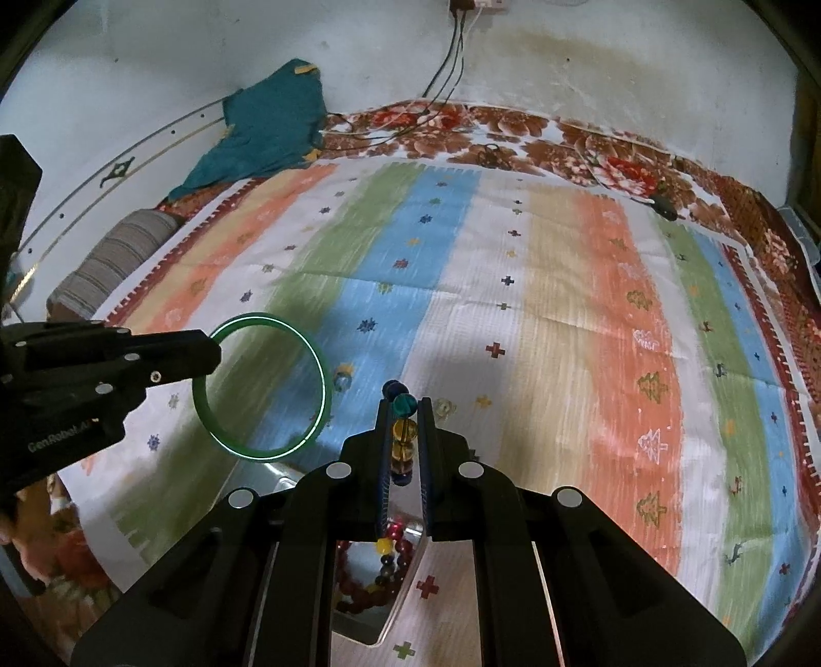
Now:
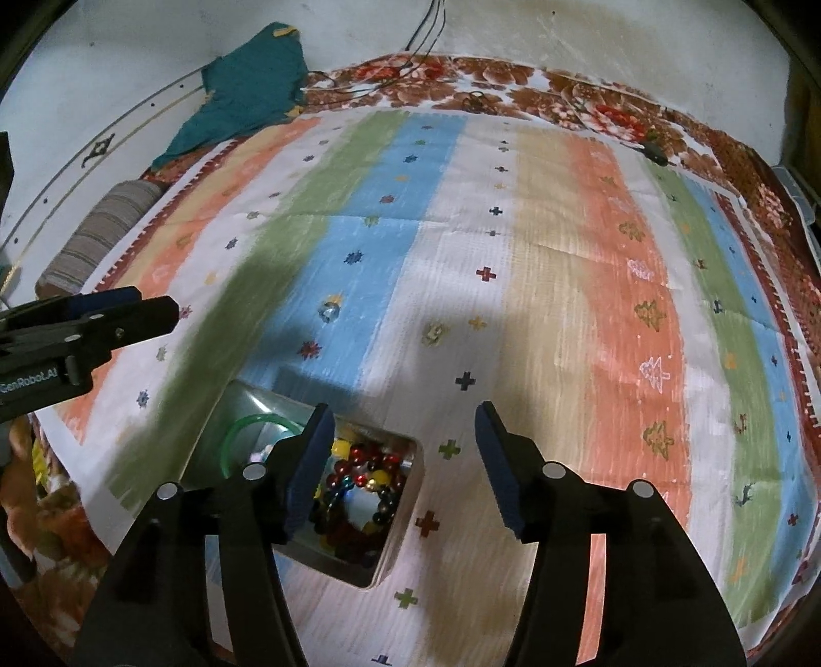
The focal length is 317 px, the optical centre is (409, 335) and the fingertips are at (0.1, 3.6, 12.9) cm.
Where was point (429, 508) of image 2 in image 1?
[430, 574]
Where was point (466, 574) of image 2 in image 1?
[459, 635]
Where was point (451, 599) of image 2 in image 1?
[446, 653]
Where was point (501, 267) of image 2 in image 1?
[509, 343]
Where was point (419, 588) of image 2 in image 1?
[417, 642]
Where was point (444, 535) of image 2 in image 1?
[442, 599]
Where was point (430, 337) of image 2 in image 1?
[438, 414]
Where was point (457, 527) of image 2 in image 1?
[454, 593]
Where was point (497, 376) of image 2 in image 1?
[499, 455]
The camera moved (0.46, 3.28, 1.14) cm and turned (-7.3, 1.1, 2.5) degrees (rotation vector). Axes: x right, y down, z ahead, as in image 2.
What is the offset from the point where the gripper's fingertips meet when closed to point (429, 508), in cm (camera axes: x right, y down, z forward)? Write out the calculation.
Same point in image 1: (430, 574)
Lens distortion: too large to triangulate
Estimated depth ≈ 19.6 cm
Right of the camera ≈ 1.4 cm
Down from the camera ≈ 12.0 cm
Offset = (right, down, depth) - fingertips = (1.4, 12.0, 19.6) - (0.1, 3.6, 12.9) = (1.3, 8.4, 6.7) cm
Between the fingers? no
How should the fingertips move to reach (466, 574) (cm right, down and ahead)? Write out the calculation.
Same point in image 1: (459, 635)
Lens distortion: too large to triangulate
Estimated depth ≈ 16.5 cm
Right of the camera ≈ 3.8 cm
Down from the camera ≈ 16.0 cm
Offset = (right, down, depth) - fingertips = (3.8, 16.0, 16.5) - (0.1, 3.6, 12.9) = (3.7, 12.4, 3.6) cm
Between the fingers? no
